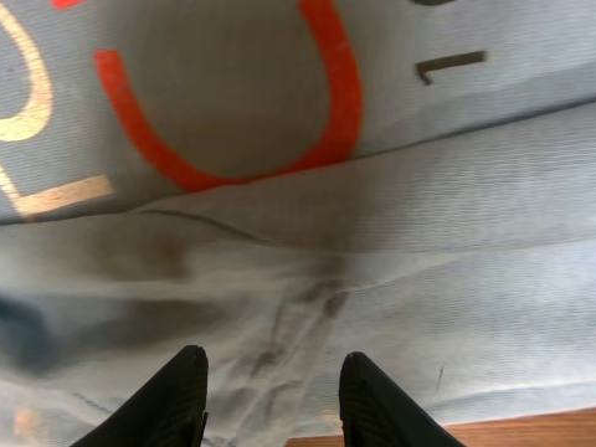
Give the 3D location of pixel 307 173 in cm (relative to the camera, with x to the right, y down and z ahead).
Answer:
(0.2, -1.2, 9.9)

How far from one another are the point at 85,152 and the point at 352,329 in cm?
8.9

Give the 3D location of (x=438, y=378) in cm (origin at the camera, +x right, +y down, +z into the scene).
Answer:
(4.4, 4.9, 12.8)

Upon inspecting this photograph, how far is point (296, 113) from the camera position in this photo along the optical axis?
0.092 meters

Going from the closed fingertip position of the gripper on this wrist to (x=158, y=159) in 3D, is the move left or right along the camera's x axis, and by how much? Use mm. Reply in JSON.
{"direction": "left", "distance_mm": 29}

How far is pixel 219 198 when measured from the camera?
0.103 metres

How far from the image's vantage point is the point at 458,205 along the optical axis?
99 millimetres

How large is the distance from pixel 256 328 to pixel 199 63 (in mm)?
75

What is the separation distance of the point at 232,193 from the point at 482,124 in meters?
0.060

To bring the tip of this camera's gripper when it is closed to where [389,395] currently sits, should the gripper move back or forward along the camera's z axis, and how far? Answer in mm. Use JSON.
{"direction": "back", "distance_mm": 25}

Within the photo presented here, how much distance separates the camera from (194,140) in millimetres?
97

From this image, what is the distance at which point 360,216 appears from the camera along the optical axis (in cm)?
10.1

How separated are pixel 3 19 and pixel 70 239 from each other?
56 mm

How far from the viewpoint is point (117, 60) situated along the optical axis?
0.089m

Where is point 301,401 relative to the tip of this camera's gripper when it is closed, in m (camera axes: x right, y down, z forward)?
(0.007, 0.025, 0.039)

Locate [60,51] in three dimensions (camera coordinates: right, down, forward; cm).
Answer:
(-5.4, -3.9, 8.9)

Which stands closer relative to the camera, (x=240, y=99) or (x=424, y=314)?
(x=240, y=99)

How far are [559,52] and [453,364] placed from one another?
88 mm

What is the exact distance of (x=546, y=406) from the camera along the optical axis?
130mm

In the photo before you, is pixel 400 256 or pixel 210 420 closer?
pixel 400 256

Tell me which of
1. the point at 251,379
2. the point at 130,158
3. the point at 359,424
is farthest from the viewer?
the point at 251,379

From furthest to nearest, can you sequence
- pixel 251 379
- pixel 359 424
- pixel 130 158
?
pixel 251 379
pixel 130 158
pixel 359 424

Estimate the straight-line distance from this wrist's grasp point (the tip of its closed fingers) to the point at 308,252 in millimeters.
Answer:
30

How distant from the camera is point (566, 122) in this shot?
0.089m

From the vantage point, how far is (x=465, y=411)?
0.134 metres

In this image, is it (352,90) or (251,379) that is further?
(251,379)

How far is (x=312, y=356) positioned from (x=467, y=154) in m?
0.074
